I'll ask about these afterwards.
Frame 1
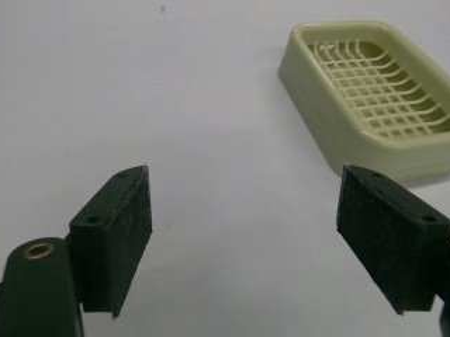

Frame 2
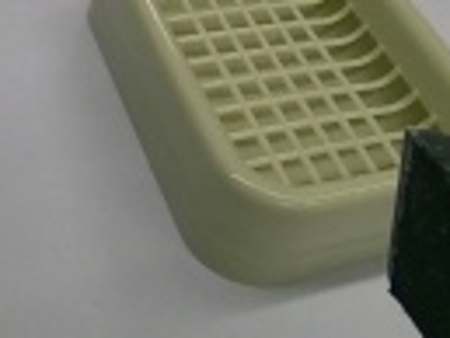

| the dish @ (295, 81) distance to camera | 9.3 inches. |
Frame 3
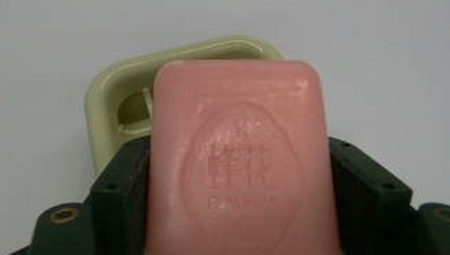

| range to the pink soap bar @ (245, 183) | 3.0 inches. |
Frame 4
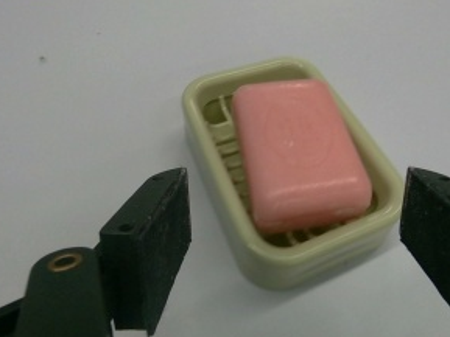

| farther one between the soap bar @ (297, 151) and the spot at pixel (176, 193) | The soap bar @ (297, 151). |
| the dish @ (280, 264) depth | 5.5 inches. |
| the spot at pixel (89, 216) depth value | 7.4 inches. |
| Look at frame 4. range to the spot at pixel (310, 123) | 6.3 inches. |
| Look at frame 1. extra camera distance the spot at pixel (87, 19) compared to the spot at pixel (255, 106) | 2.1 inches. |
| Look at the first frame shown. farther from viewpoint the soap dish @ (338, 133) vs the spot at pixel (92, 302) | The soap dish @ (338, 133). |
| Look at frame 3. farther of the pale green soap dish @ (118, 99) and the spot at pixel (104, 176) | The pale green soap dish @ (118, 99). |
